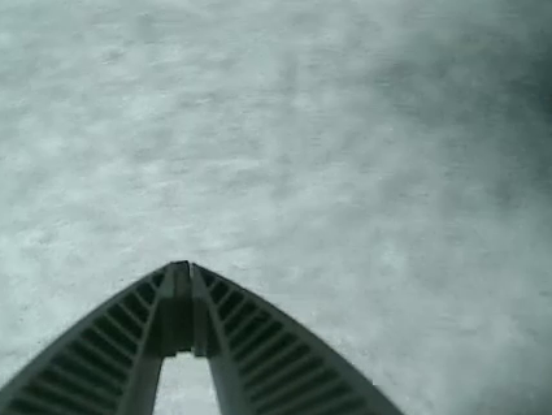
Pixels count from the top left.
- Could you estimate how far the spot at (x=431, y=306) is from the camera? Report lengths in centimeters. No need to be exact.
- 24 cm from the camera.
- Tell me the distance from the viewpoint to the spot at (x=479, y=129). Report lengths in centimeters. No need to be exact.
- The camera is 23 cm from the spot at (x=479, y=129).
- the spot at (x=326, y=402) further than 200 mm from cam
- No.
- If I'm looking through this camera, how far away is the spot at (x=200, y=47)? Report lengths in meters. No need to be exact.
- That's 0.24 m.
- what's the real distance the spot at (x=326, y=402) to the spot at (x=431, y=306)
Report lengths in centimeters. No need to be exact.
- It's about 16 cm.
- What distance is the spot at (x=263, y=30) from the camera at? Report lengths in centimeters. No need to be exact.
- 24 cm, roughly.
